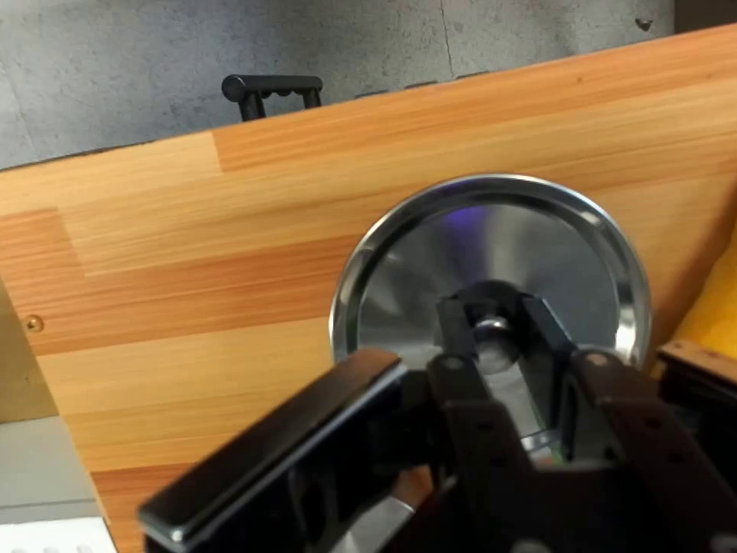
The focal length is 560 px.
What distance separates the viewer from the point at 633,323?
18.2 cm

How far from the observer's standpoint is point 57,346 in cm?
25.0

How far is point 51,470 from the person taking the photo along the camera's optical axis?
330mm

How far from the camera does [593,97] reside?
184 mm

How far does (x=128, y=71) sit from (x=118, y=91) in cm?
3.2

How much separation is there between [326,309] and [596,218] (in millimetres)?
106

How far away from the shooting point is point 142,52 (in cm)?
79.9

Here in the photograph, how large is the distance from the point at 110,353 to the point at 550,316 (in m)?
0.186

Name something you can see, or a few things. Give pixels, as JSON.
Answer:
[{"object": "lid", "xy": [411, 269]}]

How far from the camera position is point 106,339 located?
244mm

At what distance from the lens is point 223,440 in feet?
0.825

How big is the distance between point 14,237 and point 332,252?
5.14 inches

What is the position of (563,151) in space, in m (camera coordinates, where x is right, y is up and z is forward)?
(0.068, 0.043, 0.191)

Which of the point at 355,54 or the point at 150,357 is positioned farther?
the point at 355,54

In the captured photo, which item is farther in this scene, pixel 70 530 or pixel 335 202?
pixel 70 530

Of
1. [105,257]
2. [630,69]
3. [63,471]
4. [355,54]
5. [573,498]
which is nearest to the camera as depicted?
[573,498]

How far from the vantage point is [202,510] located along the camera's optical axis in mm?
81

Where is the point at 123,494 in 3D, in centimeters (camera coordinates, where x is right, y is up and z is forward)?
(-11.4, -10.2, 27.2)
